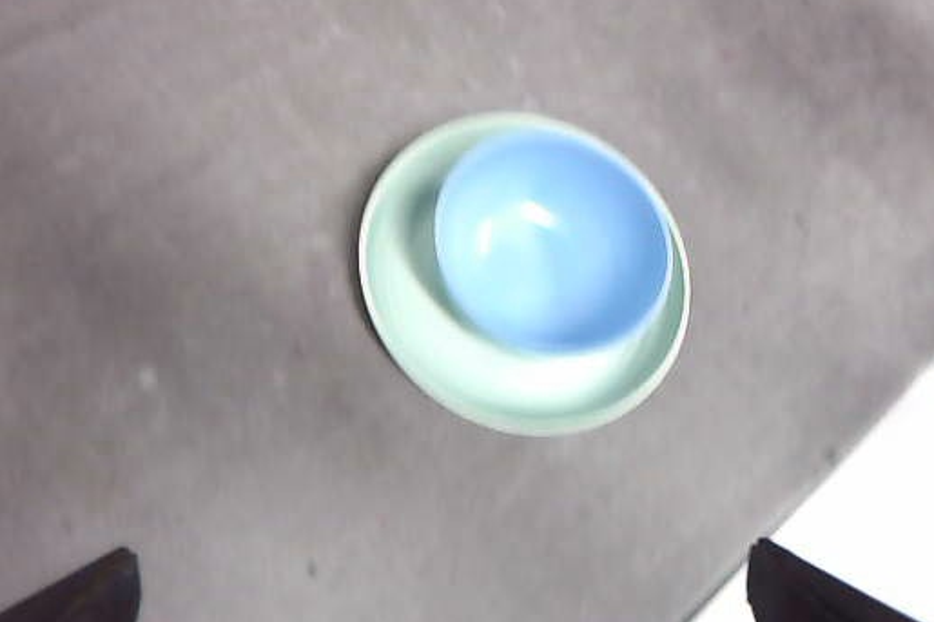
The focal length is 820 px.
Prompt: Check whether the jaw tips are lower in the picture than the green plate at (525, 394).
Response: yes

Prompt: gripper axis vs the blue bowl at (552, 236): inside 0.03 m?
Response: no

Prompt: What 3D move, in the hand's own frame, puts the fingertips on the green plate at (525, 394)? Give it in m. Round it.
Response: right by 0.04 m, then down by 0.11 m, then forward by 0.34 m

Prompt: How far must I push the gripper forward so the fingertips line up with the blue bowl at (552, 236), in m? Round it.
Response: 0.40 m

